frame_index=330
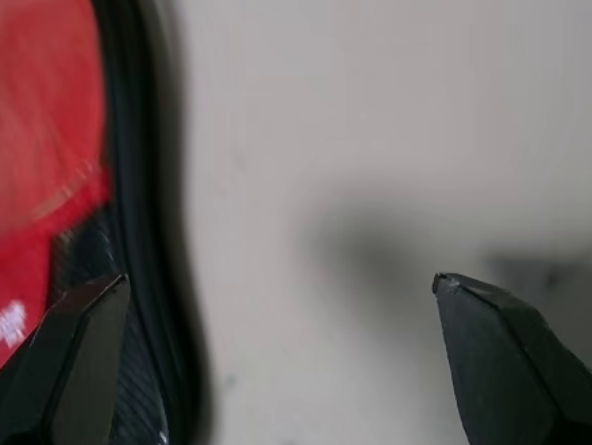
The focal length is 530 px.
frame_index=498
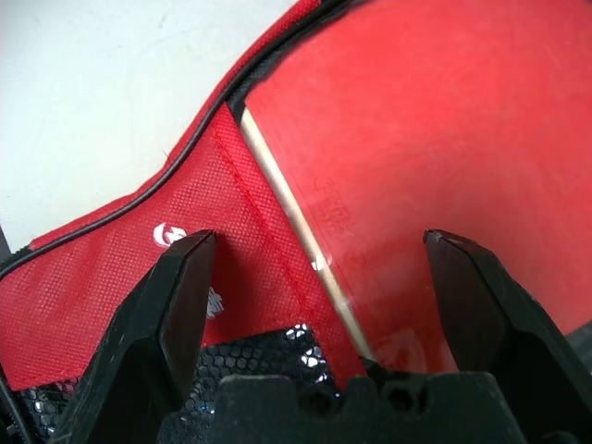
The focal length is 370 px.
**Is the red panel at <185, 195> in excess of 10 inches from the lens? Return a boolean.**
False

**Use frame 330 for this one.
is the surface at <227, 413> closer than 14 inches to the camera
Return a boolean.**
True

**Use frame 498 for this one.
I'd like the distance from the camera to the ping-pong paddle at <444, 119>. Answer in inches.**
About 5.2 inches

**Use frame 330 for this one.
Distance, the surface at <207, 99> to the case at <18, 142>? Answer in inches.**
About 4.2 inches

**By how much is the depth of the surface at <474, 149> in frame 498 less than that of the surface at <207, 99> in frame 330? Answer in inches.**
2.0 inches

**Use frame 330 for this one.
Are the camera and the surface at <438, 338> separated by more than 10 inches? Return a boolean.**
False

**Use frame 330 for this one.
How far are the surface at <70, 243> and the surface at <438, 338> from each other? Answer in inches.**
About 5.6 inches

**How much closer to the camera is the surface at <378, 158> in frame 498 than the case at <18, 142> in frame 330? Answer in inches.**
3.8 inches

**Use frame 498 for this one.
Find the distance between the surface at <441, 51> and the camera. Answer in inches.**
About 5.3 inches

